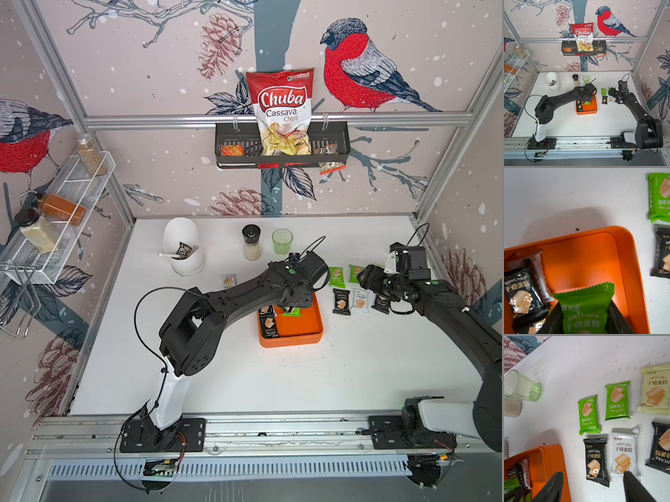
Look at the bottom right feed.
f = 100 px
Q1. Which is nearer to us in this shot, the point at column 533, row 353 or the point at column 650, row 488?
A1. point at column 650, row 488

Q2. Need depth of the tabletop near column 603, row 352 from the camera. In inches, please. Just the number.
A2. 10.1

Q3. How far back from the lens is the point at column 646, row 441 (inches)? Just the number.
A3. 7.4

Q4. Which is nearer in depth, the point at column 573, row 389 or the point at column 531, row 424?
A4. point at column 573, row 389

Q5. If you stretched a string from the point at column 521, row 339 straight to the tabletop near column 603, row 352, how long would it be (inches)? Just the number.
A5. 13.5

Q6. Is the point at column 617, row 469 at less than 10 in from the camera? Write 1 for yes and 0 for no.
A6. 1

Q7. Give me the depth of the point at column 521, row 339. In inches, please. Just the number.
A7. 15.5

Q8. What's the straight distance from the point at column 573, row 389 over to the point at column 617, row 469 (inches)? Just the number.
A8. 8.4

